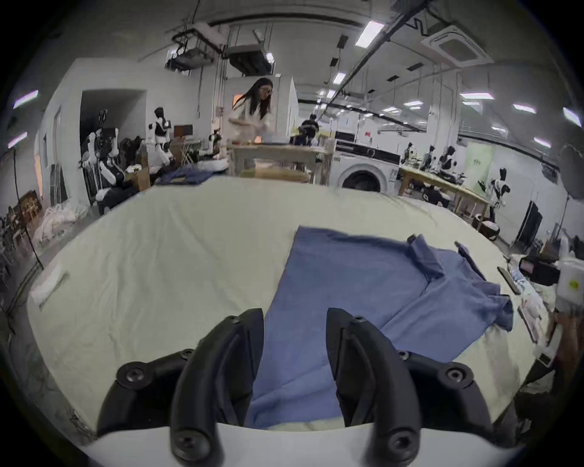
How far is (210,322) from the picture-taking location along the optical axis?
213 mm

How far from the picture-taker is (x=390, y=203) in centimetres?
79.1

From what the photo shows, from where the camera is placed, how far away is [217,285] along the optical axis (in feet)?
0.90

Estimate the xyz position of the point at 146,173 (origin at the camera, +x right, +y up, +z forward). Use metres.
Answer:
(-2.394, 0.991, 2.072)

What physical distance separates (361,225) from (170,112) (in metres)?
5.71

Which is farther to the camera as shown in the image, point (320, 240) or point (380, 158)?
point (380, 158)

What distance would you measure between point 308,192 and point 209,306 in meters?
0.67

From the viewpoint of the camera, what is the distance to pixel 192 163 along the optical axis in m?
3.57

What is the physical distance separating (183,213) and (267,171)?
4.850 feet

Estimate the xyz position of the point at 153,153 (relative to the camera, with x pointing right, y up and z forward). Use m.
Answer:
(-3.458, 2.005, 3.102)

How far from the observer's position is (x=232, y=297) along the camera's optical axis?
258 millimetres

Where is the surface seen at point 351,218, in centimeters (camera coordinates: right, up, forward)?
(20.6, 5.5, 57.7)

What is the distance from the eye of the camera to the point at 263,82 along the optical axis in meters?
1.36

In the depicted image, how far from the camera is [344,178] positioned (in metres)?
1.30

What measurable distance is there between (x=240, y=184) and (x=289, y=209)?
1.249ft

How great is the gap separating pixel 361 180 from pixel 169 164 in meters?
3.35

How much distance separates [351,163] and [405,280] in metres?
1.14

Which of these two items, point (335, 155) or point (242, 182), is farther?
point (335, 155)

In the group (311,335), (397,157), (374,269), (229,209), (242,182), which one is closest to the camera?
(311,335)

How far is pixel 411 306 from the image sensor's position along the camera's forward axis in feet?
0.82

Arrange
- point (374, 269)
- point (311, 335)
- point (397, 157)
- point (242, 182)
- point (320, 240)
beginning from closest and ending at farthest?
1. point (311, 335)
2. point (374, 269)
3. point (320, 240)
4. point (242, 182)
5. point (397, 157)

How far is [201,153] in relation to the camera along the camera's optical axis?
306.1 centimetres

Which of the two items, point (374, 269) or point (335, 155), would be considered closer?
point (374, 269)
